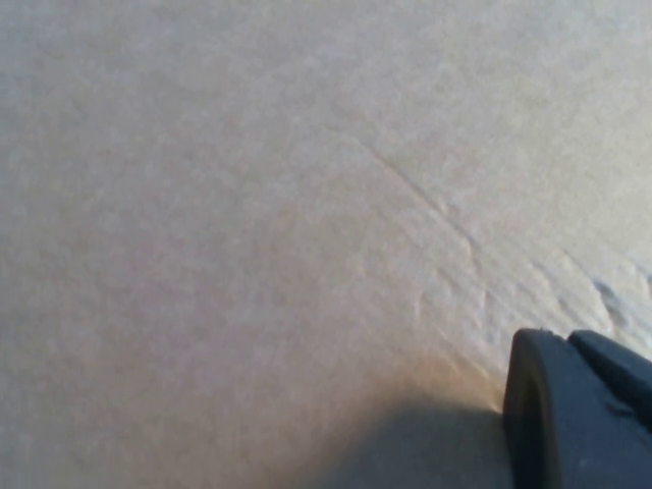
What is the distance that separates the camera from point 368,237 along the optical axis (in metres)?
0.174

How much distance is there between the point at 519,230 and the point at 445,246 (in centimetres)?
3.1

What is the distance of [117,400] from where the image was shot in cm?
13.6

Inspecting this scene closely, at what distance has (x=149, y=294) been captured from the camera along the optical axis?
148 millimetres

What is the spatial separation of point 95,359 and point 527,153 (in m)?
0.159

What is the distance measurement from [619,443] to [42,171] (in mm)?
142

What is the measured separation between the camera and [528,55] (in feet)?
0.831

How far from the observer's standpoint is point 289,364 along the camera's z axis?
0.487ft

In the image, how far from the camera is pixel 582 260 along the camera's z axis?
0.200 m

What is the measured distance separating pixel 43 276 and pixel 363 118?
0.108m

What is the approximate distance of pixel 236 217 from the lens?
0.164m

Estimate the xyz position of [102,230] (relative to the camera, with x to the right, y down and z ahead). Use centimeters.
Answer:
(-5.4, -0.5, 15.3)

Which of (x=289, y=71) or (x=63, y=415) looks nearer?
(x=63, y=415)

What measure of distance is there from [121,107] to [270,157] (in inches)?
1.71

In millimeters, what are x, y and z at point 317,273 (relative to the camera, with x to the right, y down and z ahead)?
(-1, 6, 162)

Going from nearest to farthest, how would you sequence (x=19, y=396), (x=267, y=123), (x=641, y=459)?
(x=641, y=459), (x=19, y=396), (x=267, y=123)

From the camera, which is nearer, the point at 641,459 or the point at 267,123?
the point at 641,459

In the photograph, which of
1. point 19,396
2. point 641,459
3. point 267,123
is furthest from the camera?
point 267,123

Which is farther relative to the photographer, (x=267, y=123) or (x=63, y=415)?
(x=267, y=123)

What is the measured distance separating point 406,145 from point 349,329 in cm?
7.3

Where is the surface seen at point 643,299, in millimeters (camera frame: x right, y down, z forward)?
(103, 15, 198)

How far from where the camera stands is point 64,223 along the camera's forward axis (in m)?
0.152

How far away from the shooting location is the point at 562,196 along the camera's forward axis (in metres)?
0.213
